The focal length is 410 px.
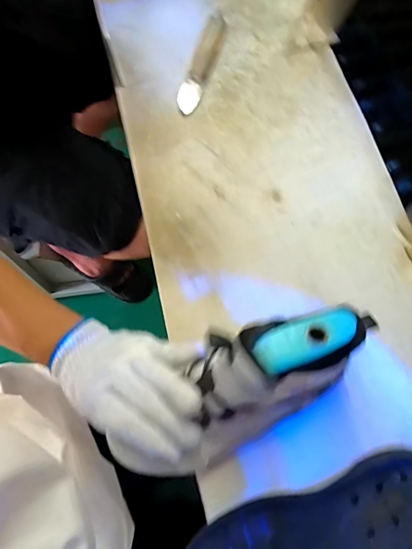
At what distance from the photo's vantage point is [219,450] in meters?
0.353

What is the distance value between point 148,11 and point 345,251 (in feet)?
1.496

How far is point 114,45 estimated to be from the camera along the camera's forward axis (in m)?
0.590

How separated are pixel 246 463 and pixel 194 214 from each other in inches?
10.89

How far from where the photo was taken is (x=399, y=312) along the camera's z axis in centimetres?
41.4

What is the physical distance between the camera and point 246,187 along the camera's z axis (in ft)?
1.623

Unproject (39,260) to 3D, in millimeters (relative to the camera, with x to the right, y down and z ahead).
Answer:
(-436, -36, 1110)

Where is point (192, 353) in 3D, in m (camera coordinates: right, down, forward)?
(-0.011, 0.069, 0.351)

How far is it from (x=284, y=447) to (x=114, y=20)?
0.599 meters

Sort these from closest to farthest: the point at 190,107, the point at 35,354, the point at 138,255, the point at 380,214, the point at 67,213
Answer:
the point at 35,354
the point at 380,214
the point at 190,107
the point at 67,213
the point at 138,255

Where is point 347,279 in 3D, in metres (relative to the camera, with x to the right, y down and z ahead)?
(0.152, 0.006, 0.426)

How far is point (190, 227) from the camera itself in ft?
1.572

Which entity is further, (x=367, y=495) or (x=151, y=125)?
(x=151, y=125)

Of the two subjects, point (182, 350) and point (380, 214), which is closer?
point (182, 350)

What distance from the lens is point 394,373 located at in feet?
1.287

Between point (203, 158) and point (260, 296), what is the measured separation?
0.194m

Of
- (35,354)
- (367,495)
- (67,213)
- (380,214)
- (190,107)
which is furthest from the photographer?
(67,213)

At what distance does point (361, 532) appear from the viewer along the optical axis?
1.065 ft

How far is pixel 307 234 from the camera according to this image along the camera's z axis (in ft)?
1.497

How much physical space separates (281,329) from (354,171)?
283 millimetres

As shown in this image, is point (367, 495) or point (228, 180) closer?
point (367, 495)

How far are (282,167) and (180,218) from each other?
0.142 meters

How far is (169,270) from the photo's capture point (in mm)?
456
